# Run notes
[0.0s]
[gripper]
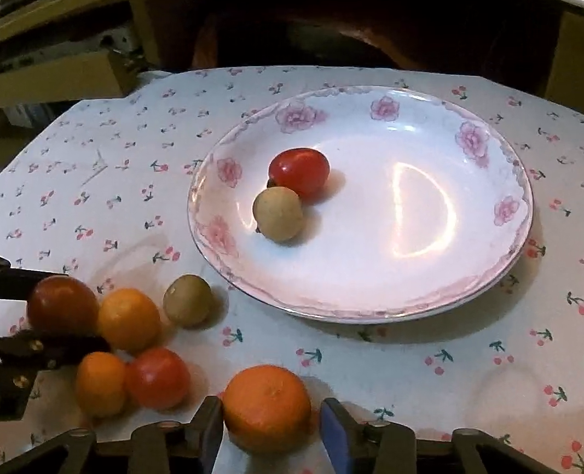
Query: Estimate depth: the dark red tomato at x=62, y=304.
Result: Roughly 0.183 metres
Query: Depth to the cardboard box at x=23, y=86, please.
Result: Roughly 0.468 metres
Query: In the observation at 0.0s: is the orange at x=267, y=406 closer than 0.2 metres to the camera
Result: Yep
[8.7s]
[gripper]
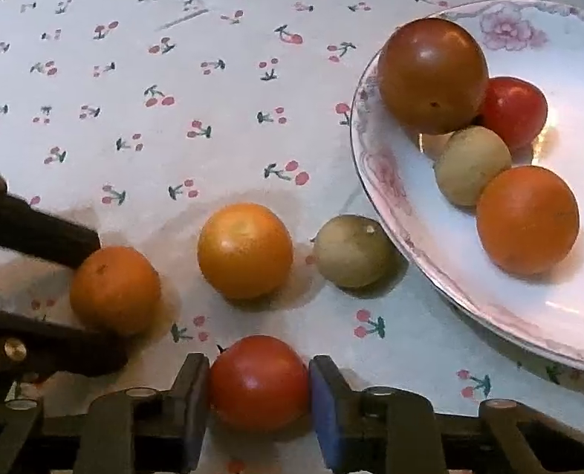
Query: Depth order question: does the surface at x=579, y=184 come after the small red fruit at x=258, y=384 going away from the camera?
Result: Yep
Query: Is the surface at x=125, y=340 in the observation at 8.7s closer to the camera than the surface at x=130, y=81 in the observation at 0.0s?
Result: Yep
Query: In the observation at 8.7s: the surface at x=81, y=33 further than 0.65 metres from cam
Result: Nope
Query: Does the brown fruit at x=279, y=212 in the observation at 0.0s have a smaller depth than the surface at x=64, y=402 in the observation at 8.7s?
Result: Nope
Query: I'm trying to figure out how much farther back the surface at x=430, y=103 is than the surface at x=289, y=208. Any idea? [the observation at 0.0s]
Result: Roughly 0.042 metres
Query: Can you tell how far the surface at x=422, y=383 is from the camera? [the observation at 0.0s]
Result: Roughly 0.163 metres
